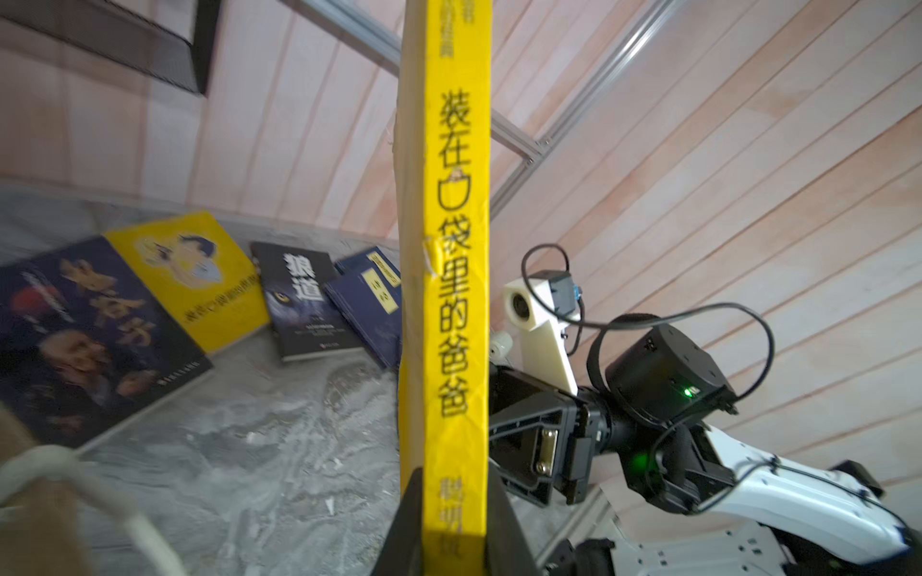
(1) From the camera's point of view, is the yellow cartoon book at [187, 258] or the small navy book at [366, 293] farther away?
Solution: The small navy book
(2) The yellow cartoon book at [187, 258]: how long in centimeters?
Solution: 21 centimeters
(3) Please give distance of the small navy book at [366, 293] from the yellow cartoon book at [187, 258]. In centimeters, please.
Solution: 27 centimeters
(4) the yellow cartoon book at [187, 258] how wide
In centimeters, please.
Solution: 14 centimeters
